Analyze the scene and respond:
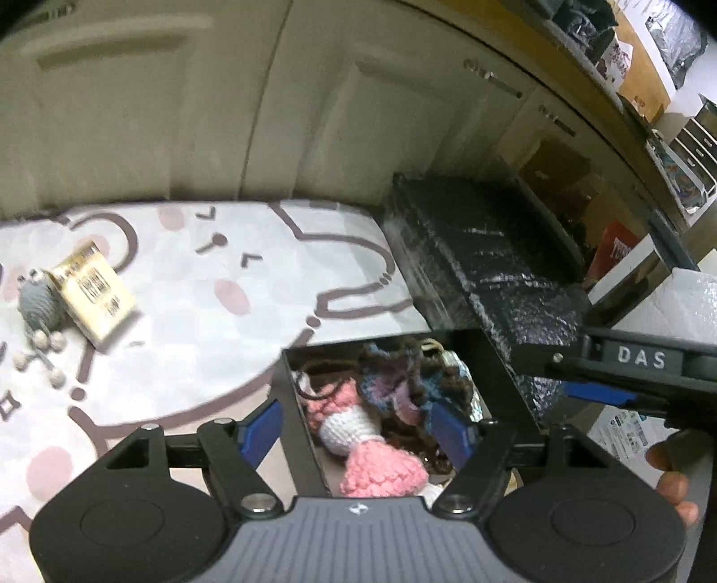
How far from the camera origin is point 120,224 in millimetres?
291

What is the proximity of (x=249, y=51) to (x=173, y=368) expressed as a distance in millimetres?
304

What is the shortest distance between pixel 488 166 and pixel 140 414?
55.7 cm

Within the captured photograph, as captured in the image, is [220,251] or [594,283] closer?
[220,251]

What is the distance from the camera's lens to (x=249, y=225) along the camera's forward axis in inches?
14.10

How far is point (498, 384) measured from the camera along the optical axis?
11.49 inches

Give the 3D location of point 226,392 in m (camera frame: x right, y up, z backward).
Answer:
(-0.103, -0.050, -0.249)

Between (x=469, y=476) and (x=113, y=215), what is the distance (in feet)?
1.34

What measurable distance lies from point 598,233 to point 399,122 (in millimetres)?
542

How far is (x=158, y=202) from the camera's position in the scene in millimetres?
327

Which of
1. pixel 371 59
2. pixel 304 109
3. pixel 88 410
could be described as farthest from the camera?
pixel 304 109

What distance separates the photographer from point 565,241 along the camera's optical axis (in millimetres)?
380

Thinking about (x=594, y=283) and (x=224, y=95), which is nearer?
(x=224, y=95)

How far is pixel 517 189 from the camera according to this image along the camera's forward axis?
0.44 meters

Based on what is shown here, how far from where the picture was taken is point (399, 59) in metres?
0.28

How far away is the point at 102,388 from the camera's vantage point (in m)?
0.21

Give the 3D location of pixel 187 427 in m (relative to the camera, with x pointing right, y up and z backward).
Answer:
(-0.126, -0.073, -0.220)

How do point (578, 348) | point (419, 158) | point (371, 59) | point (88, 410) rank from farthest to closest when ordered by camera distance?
point (419, 158)
point (371, 59)
point (88, 410)
point (578, 348)

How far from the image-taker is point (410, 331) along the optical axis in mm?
361

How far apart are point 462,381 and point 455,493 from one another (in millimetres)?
160

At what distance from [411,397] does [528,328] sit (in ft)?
0.60

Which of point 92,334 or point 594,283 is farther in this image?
point 594,283

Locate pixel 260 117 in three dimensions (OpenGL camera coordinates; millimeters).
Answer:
(-104, 229, -300)
